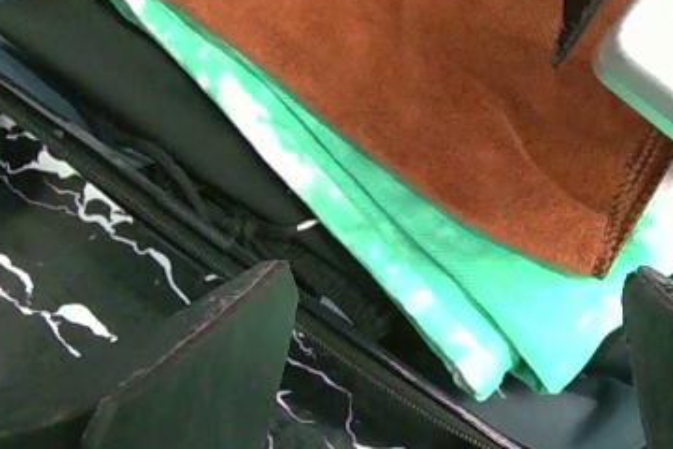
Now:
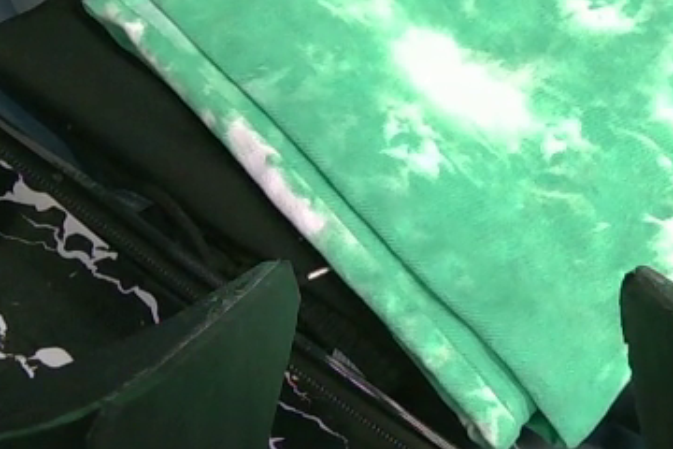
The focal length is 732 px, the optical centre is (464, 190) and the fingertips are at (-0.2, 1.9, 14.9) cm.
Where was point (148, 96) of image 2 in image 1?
[149, 62]
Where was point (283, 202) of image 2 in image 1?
[273, 158]
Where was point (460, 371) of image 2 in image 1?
[441, 316]
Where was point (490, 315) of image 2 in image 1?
[470, 263]
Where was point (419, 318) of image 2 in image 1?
[402, 266]
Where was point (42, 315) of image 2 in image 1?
[64, 274]
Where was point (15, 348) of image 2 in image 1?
[41, 305]
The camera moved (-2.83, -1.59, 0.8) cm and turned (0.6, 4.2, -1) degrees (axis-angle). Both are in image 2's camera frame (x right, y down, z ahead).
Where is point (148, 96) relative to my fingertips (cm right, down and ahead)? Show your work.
Match in image 1: (149, 62)
Lens distortion: small
With the camera's turn undone = (149, 62) rotated by (-0.6, -4.2, 1) degrees = (86, 59)
Disparity in x = 86 - 148 = -62 px
Pixels from centre = 86 - 464 = -378 px
Depth = (focal length * move right - pixels from centre * move ahead) / disparity = (732 * (-2.83) - (-378) * 0.8) / (-62) = (-2071.56 - (-302.4)) / (-62) = -1769.16 / (-62) = 28.5 cm
Right of the camera = (x - centre x) * depth / focal length = (148 - 464) * 28.5 / 732 = -12.3 cm
Down from the camera = (y - centre y) * depth / focal length = (96 - 190) * 28.5 / 732 = -3.7 cm
Offset = (right, down, depth) - fingertips = (-12.3, -3.7, 28.5) - (-0.2, 1.9, 14.9) = (-12.1, -5.6, 13.6) cm
Would closing now pinch that exact spot? no
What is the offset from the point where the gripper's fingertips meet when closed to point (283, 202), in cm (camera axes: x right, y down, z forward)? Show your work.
Match in image 1: (273, 158)
Lens distortion: small
With the camera's turn undone = (273, 158) rotated by (-0.6, -4.2, 1) degrees = (215, 161)
Disparity in x = 215 - 283 = -68 px
Pixels from centre = 215 - 464 = -249 px
Depth = (focal length * move right - pixels from centre * move ahead) / disparity = (732 * (-2.83) - (-249) * 0.8) / (-68) = (-2071.56 - (-199.2)) / (-68) = -1872.36 / (-68) = 27.5 cm
Right of the camera = (x - centre x) * depth / focal length = (283 - 464) * 27.5 / 732 = -6.8 cm
Down from the camera = (y - centre y) * depth / focal length = (202 - 190) * 27.5 / 732 = 0.5 cm
Offset = (right, down, depth) - fingertips = (-6.8, 0.5, 27.5) - (-0.2, 1.9, 14.9) = (-6.6, -1.4, 12.6) cm
Would closing now pinch that exact spot? no
